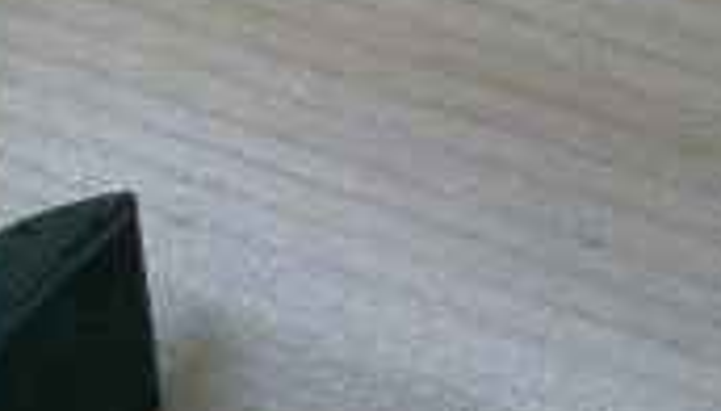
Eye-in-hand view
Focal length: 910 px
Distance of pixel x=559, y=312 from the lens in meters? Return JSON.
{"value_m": 0.100}
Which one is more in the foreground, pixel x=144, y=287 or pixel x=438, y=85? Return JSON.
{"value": "pixel x=144, y=287"}
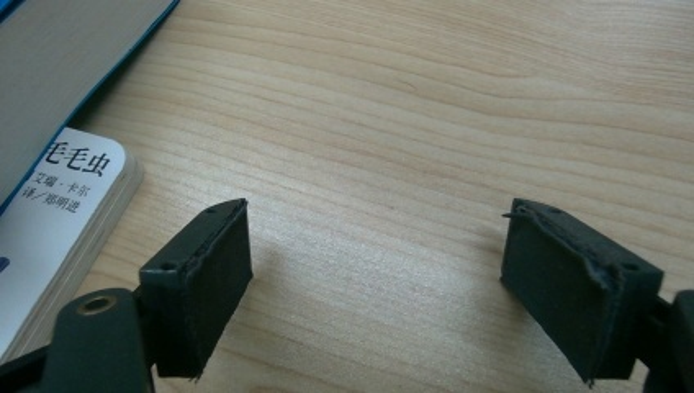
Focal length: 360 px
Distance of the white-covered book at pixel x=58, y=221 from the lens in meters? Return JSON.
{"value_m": 0.104}
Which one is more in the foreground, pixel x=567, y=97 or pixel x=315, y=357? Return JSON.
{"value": "pixel x=315, y=357"}
